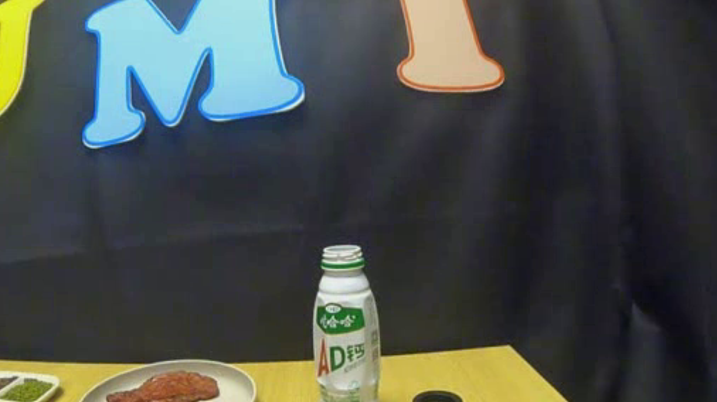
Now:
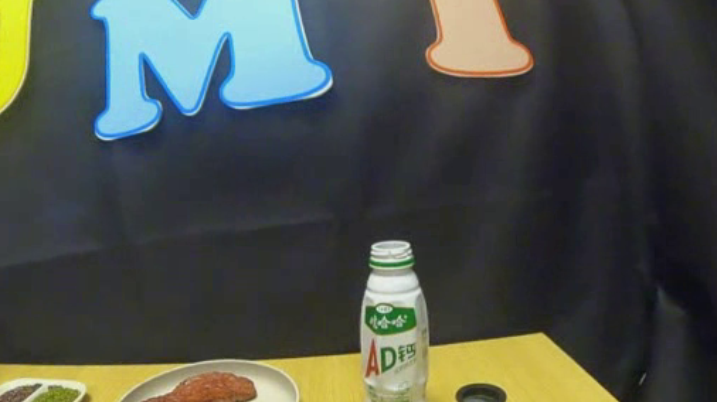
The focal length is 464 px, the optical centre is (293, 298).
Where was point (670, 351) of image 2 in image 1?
[644, 368]
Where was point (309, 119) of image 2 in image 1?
[282, 132]
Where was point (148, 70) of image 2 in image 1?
[134, 82]
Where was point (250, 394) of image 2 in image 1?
[212, 392]
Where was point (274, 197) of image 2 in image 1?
[246, 205]
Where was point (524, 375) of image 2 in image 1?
[484, 384]
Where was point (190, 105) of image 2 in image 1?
[171, 116]
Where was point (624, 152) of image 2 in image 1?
[597, 165]
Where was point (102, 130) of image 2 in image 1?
[89, 139]
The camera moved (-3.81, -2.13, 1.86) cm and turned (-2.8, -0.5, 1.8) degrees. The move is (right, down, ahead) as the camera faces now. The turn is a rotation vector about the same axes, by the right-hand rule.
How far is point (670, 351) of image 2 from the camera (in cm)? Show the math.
In image 1: (644, 368)
Lens distortion: too large to triangulate
Depth by eye: about 56.1 cm
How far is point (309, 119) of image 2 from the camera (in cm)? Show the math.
In image 1: (282, 132)
Lens distortion: too large to triangulate
Depth by eye: about 54.6 cm
